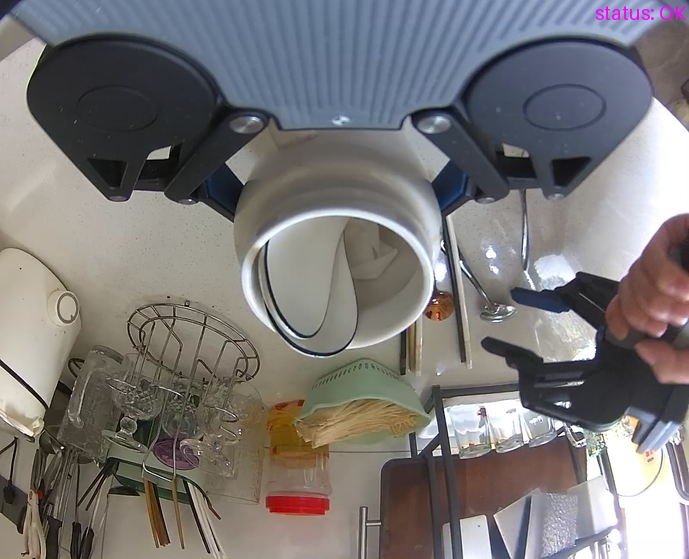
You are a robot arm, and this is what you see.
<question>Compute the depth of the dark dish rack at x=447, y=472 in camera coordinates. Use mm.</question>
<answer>Roughly 333 mm.</answer>
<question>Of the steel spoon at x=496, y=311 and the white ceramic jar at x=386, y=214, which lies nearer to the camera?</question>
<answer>The white ceramic jar is closest.</answer>
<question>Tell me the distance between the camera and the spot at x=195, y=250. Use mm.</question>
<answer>The spot at x=195, y=250 sits about 247 mm away.</answer>
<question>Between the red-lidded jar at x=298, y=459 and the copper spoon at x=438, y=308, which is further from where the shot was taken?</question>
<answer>The red-lidded jar is deeper.</answer>
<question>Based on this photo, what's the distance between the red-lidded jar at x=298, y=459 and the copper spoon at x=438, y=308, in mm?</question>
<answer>I'd say 291 mm.</answer>
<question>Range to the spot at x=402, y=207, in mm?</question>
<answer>Somewhere near 86 mm.</answer>
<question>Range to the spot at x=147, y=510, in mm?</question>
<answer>363 mm.</answer>
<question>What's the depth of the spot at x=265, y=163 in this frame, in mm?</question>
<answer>I'd say 96 mm.</answer>
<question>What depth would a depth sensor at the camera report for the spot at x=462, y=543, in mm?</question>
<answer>The camera is 271 mm from the spot at x=462, y=543.</answer>
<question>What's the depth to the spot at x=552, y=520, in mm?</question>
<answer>280 mm from the camera.</answer>
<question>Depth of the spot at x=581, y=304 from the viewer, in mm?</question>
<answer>About 211 mm from the camera.</answer>
